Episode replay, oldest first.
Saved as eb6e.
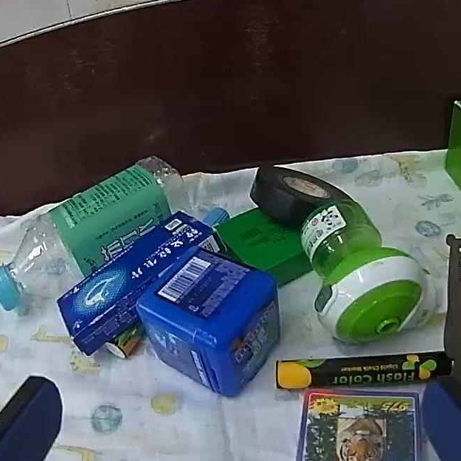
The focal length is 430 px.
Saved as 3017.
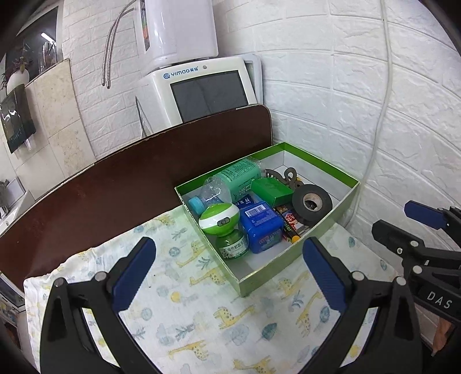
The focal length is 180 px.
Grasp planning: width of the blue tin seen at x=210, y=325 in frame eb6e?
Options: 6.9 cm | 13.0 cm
6.9 cm
